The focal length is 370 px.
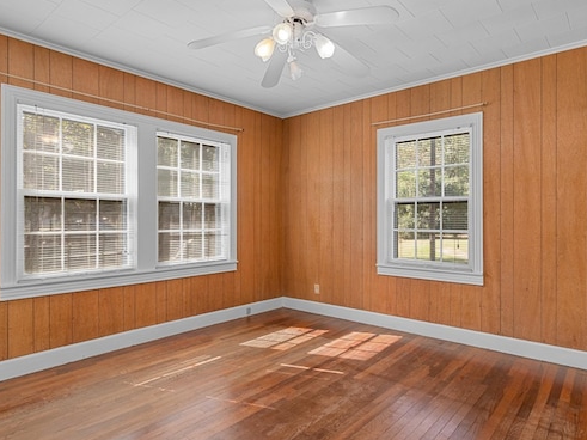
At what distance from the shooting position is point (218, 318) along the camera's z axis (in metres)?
4.68

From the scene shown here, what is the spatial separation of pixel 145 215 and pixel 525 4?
151 inches

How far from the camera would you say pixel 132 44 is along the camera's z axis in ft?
11.0

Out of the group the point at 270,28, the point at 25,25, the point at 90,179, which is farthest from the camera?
the point at 90,179

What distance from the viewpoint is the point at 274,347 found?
382 centimetres

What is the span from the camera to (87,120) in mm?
3666

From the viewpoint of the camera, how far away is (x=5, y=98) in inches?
124

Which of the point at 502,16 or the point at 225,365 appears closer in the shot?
the point at 502,16

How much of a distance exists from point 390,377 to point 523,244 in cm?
179

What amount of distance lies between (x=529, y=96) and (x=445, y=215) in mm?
1390

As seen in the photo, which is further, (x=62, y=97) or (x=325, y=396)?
(x=62, y=97)

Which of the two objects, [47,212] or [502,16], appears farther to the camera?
[47,212]

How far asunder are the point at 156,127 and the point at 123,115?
344 millimetres

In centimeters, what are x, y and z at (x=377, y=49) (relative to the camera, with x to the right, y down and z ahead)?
(76, -154, 333)

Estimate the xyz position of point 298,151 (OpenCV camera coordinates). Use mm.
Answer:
(78, -996, 5404)

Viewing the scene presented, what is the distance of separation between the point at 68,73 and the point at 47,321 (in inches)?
87.7

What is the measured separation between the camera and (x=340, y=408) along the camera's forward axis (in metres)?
2.59

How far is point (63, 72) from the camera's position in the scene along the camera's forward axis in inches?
137

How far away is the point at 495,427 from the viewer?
2.31 metres

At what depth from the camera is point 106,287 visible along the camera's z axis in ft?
12.3

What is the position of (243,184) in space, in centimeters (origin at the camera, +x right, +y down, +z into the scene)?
(-67, -47, 506)

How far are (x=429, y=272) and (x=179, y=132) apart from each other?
323 centimetres

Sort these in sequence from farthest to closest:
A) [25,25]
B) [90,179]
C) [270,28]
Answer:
1. [90,179]
2. [25,25]
3. [270,28]
